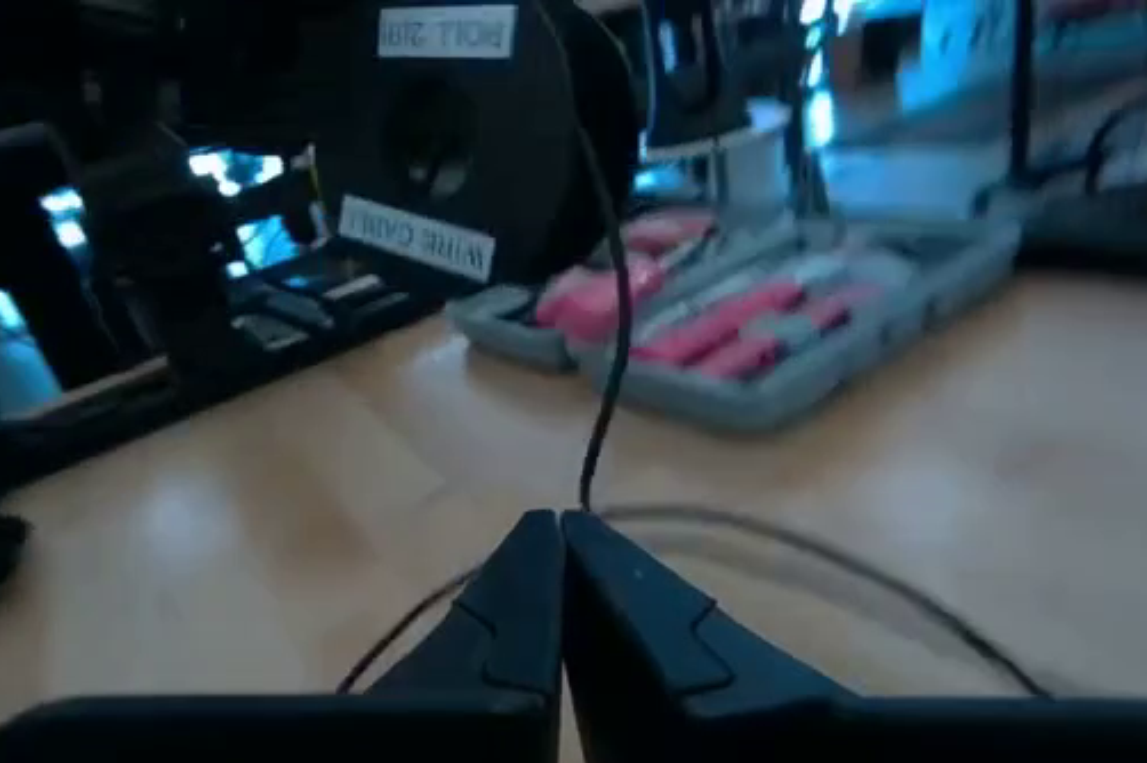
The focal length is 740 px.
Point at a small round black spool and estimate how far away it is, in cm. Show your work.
Pixel: (448, 129)
Opposite edges: (316, 146), (636, 146)
Size in the image = 636 - 316 = 320 px
True size ≈ 7.1 cm
Depth = focal length · true size / size in the image = 740 · 7.1 / 320 = 16.4 cm
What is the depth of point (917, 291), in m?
0.32
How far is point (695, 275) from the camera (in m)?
0.41
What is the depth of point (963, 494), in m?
0.24
